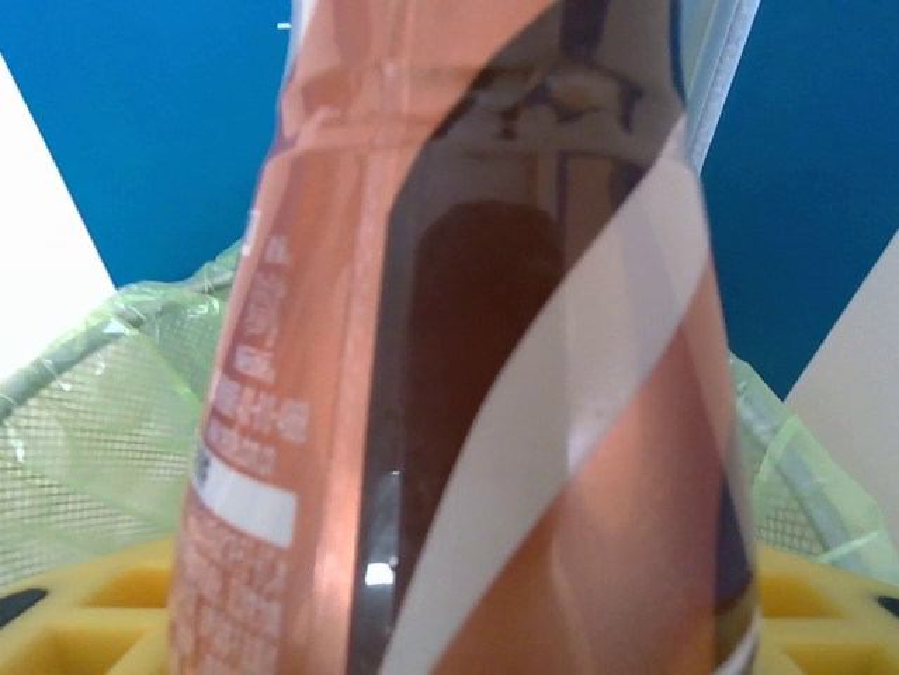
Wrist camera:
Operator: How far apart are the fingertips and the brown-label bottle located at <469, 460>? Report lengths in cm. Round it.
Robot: roughly 5 cm
